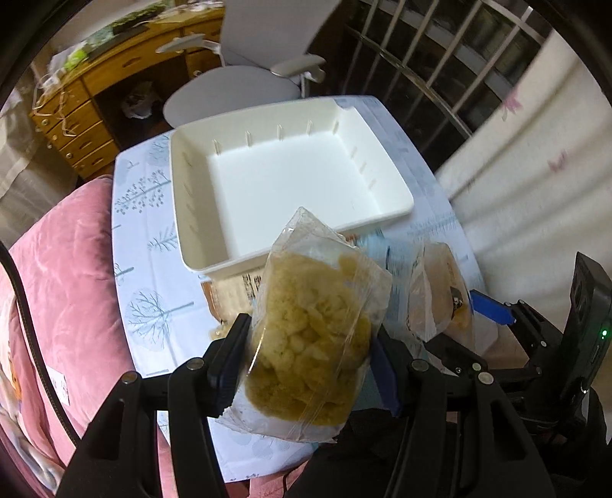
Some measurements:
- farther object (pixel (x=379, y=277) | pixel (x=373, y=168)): Pixel (x=373, y=168).
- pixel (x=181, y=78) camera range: 1015 mm.
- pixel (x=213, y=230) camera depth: 343 mm.
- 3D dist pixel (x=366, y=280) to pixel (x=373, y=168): 320 mm.
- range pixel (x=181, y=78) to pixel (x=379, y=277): 1679 mm.
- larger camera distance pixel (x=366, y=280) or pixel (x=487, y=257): Pixel (x=487, y=257).
